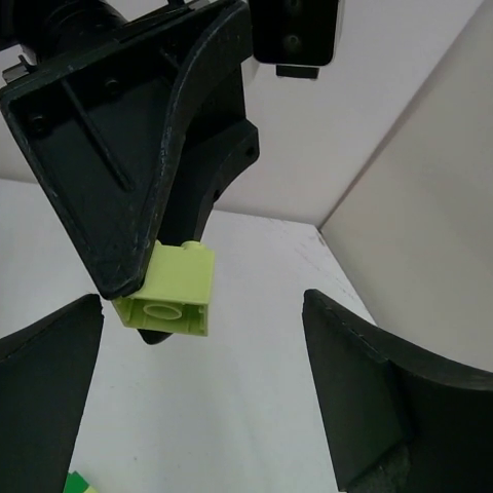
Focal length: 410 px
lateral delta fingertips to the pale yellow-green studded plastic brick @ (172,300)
left by 0.8 centimetres
